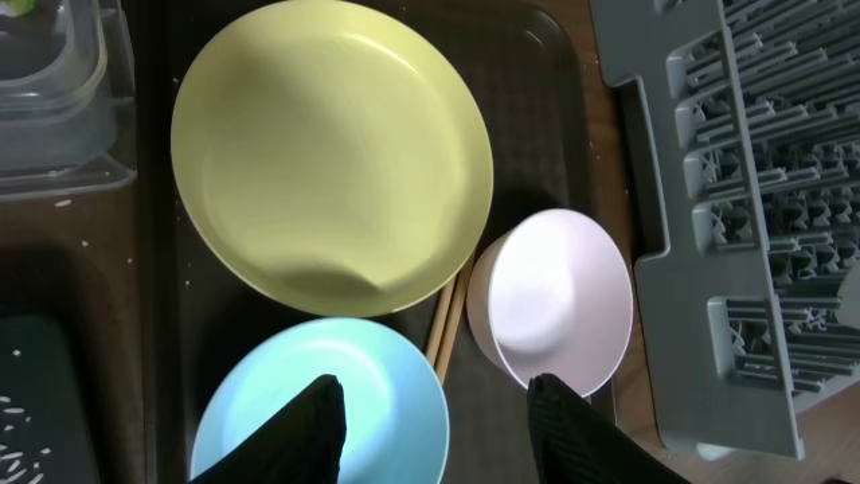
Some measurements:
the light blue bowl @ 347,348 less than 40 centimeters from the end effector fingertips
yep

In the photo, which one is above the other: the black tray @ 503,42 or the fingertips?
the black tray @ 503,42

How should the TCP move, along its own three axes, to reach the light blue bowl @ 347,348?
left by 4.8 centimeters, then down by 9.1 centimeters, then forward by 12.5 centimeters

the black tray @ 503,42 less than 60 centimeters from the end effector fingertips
yep

